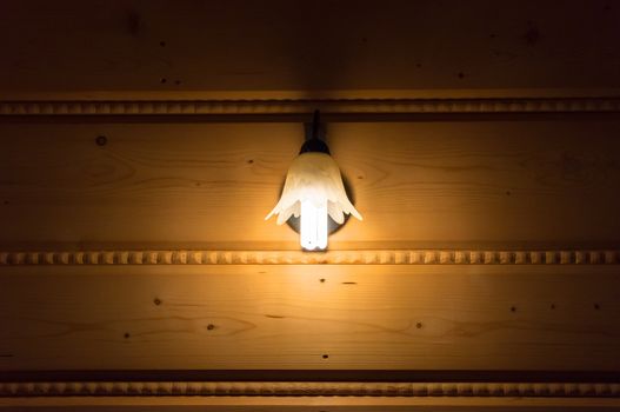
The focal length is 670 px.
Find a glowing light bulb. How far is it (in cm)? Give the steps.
Location: (313, 225)
Edges: (313, 203), (313, 250)
Apparent size = 250 - 203 = 47 px
Physical size ~ 7.6 cm
Depth = focal length * physical size / apparent size = 670 * 7.6 / 47 = 108.3 cm
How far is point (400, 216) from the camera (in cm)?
116.3
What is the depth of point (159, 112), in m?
1.179
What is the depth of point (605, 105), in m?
1.161
